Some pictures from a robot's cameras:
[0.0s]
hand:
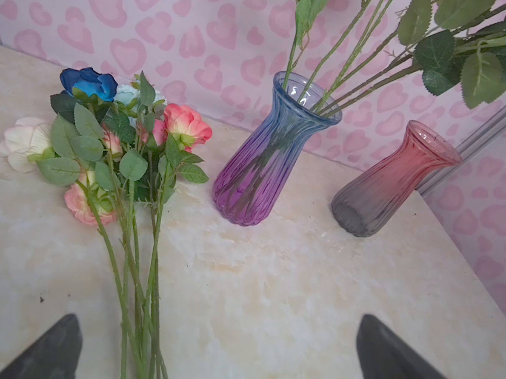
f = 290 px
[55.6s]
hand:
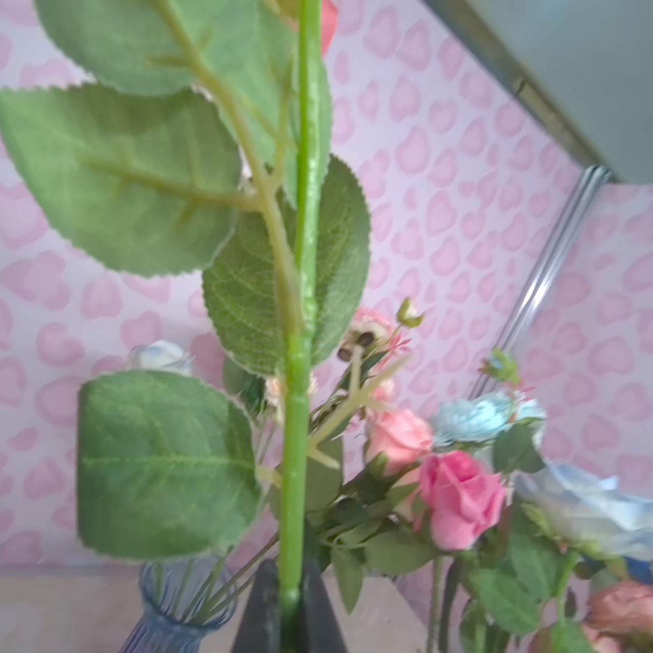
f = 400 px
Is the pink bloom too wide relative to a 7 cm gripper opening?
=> Nope
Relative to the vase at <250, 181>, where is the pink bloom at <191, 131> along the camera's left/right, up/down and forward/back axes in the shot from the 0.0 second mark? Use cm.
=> Left 9.3 cm, up 7.5 cm, forward 4.2 cm
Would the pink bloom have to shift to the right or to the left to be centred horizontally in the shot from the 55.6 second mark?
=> Left
